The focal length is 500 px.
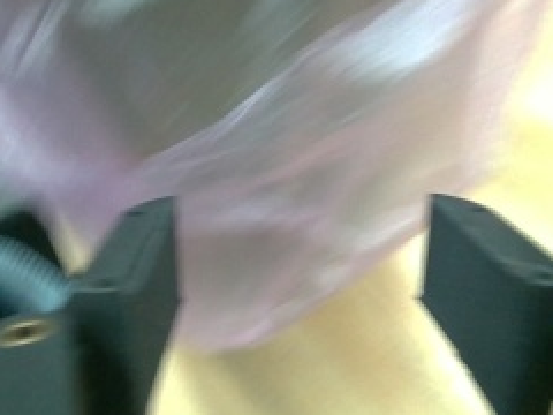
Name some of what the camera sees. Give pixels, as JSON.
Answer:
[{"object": "pink bag", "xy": [282, 185]}]

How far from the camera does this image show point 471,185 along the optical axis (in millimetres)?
270

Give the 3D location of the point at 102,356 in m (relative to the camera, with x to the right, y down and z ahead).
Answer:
(-0.025, 0.021, 0.070)

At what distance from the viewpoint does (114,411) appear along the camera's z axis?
0.238ft

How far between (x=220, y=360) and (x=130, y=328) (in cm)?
16.5

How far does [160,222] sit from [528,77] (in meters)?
0.342

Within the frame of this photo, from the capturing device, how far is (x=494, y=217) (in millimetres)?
91

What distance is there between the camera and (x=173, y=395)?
21.6 cm

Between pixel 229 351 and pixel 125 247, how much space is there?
0.158 meters

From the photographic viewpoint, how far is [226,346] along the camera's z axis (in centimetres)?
22.7

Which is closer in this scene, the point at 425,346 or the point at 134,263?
the point at 134,263

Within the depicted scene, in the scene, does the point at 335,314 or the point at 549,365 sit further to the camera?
the point at 335,314

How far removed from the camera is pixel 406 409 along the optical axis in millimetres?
205

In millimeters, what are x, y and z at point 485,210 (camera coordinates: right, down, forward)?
(38, 1, 94)

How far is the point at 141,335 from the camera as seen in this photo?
0.073 m

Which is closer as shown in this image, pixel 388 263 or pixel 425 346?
pixel 425 346

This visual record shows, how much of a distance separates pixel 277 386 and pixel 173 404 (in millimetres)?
45

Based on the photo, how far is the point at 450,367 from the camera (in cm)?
21.5
